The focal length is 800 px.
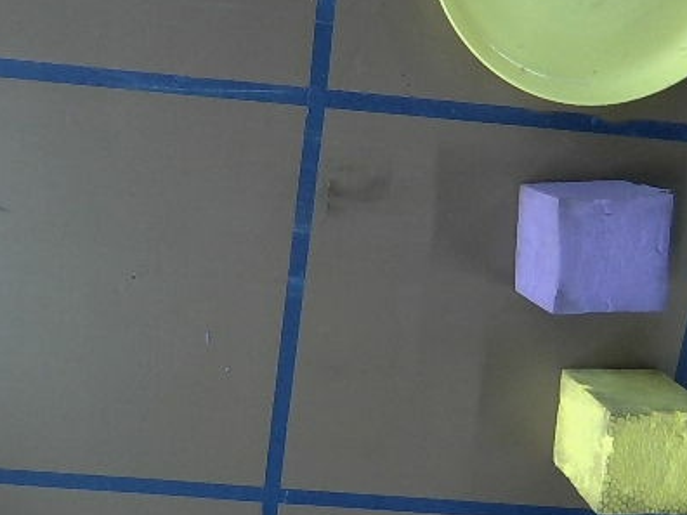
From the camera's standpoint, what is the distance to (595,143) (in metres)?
0.46

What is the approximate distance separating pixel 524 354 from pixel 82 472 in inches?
10.73

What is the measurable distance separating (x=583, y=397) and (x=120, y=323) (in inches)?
10.40

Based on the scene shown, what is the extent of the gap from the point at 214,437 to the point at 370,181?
178 mm

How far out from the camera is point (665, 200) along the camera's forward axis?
413 millimetres

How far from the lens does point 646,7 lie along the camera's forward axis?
0.45 meters

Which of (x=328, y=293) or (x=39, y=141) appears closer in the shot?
(x=39, y=141)

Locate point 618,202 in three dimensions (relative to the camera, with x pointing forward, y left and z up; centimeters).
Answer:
(41.1, -13.5, 2.7)

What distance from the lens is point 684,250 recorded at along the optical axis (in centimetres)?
48.4

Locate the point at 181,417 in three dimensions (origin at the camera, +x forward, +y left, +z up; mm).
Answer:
(468, 96, -95)

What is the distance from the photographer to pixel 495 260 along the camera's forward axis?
0.47 m

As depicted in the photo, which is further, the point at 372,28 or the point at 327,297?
the point at 327,297

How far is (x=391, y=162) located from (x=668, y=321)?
0.19 meters

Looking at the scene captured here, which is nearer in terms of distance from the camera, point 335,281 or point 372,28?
point 372,28

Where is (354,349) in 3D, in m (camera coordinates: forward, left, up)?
(0.472, -0.006, -0.054)

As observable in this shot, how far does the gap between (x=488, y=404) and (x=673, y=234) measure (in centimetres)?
14.5

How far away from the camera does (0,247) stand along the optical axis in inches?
16.99

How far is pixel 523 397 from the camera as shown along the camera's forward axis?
493 millimetres

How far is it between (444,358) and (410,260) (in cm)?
6.3

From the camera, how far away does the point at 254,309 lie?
45.9 centimetres

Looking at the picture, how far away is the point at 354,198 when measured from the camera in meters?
0.45
